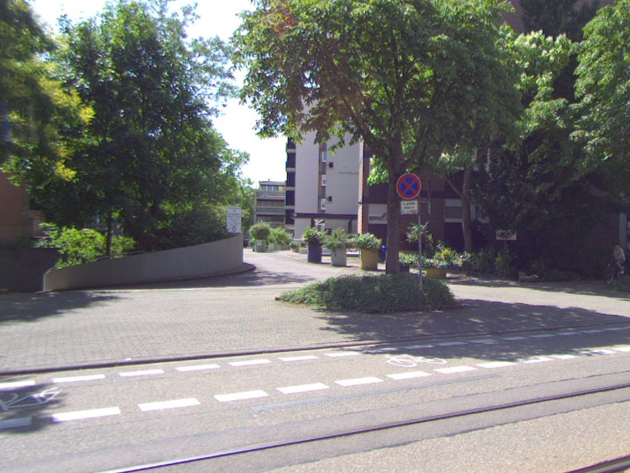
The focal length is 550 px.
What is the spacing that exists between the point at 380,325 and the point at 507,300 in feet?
17.9

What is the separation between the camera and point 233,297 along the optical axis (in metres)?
13.9

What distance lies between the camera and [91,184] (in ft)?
82.4

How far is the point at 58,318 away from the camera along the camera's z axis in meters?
10.3

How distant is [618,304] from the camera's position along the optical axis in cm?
1377

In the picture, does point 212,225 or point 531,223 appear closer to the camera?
point 531,223

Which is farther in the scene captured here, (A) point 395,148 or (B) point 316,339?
(A) point 395,148

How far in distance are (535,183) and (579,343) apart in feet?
41.9

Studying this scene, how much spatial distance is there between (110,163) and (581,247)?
2017 centimetres

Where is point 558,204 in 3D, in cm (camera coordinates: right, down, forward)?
(964, -119, 2080)

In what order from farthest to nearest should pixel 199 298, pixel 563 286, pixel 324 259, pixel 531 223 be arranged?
pixel 324 259 → pixel 531 223 → pixel 563 286 → pixel 199 298

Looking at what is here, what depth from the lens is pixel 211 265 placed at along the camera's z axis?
24.8m

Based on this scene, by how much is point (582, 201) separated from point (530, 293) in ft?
25.5

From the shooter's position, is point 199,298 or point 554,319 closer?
point 554,319

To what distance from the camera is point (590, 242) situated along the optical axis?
25117mm

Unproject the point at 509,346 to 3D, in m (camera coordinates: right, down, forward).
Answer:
(2.94, 1.59, 7.98)

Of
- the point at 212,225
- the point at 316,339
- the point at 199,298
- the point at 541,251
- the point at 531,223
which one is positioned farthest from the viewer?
the point at 212,225

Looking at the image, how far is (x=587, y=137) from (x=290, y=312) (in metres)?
12.9

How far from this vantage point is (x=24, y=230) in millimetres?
38583

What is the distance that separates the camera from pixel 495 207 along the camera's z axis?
22.9 meters

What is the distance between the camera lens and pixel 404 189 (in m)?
13.0

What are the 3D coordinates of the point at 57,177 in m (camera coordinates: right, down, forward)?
(-9.67, -2.13, 21.98)

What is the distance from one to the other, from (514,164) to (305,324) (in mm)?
15597
